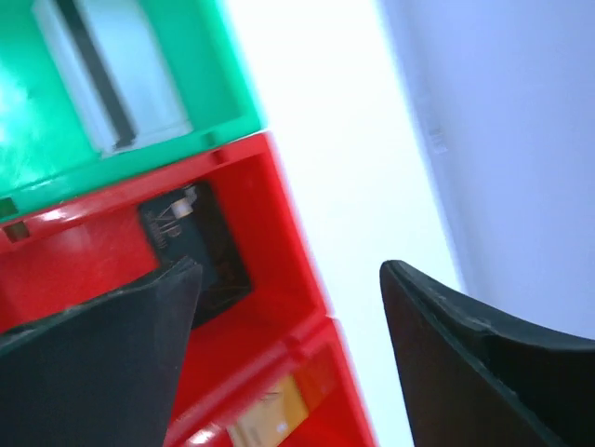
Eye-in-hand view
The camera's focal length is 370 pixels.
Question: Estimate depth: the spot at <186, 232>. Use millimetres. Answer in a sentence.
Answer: Along the camera's viewing axis, the spot at <186, 232> is 239 millimetres out.

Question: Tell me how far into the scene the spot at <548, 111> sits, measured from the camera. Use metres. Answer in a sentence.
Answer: Measured from the camera, the spot at <548, 111> is 0.340 metres away.

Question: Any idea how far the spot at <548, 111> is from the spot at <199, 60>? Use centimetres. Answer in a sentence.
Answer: The direct distance between the spot at <548, 111> and the spot at <199, 60> works out to 32.3 centimetres.

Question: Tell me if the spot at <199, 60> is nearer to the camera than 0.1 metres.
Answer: no

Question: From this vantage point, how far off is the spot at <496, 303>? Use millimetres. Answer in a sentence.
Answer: The spot at <496, 303> has a depth from the camera of 484 millimetres.

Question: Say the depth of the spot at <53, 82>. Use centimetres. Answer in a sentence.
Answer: The spot at <53, 82> lies at roughly 19.6 centimetres from the camera.

